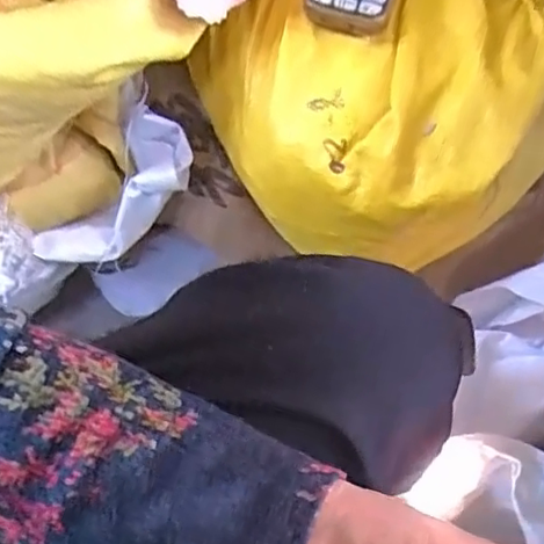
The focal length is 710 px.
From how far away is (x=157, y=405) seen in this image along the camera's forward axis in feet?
1.043

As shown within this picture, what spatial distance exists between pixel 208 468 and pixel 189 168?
0.326m

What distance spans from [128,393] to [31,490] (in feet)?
0.193

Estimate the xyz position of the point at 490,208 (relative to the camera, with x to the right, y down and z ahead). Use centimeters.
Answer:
(16.2, -4.4, 52.4)

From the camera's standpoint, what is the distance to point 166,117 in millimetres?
573

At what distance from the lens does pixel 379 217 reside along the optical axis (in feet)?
1.644

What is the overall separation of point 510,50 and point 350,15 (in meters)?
0.123

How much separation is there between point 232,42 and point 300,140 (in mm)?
94

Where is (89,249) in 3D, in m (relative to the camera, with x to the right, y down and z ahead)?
(-0.147, -0.013, 0.601)

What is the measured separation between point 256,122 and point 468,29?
0.164 m

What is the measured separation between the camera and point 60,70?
461 millimetres

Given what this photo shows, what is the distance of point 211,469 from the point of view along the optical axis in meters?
0.291

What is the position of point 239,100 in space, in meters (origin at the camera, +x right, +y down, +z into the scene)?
(-0.021, -0.117, 0.537)

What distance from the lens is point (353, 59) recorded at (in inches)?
19.86

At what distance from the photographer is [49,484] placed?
0.302 metres

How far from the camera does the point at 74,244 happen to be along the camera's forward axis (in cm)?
59.8

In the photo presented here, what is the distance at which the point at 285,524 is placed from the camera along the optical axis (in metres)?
0.274
